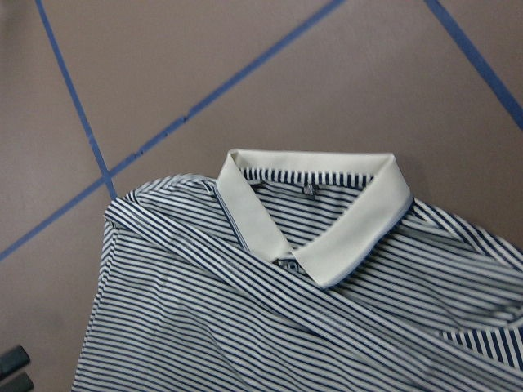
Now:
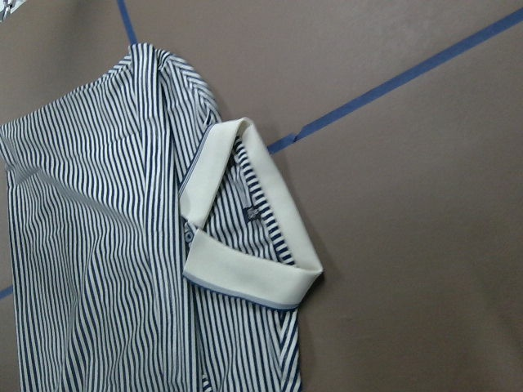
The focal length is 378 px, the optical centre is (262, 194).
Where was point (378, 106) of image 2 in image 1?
[244, 88]
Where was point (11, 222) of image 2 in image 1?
out of view
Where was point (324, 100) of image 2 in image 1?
[204, 87]
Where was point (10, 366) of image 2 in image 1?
out of view
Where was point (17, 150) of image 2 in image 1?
out of view
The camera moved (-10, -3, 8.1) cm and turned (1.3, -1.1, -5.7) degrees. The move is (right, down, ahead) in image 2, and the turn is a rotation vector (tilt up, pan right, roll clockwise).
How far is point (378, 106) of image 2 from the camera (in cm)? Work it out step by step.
Same point in image 1: (244, 88)
Lens distortion: small
With the camera's turn undone = (244, 88) rotated by (-1.3, 1.1, 5.7) degrees = (261, 96)
Parallax in x = 261 - 378 = -117 px
Pixels from centre = 261 - 262 = -1 px
Depth = (focal length * move right - pixels from centre * move ahead) / parallax = (378 * (-10) - (-1) * 8.1) / (-117) = (-3780 - (-8.1)) / (-117) = -3771.9 / (-117) = 32.2 cm
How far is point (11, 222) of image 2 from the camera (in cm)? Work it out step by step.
Same point in image 1: out of view, so can't triangulate
Estimated depth: about 47.4 cm
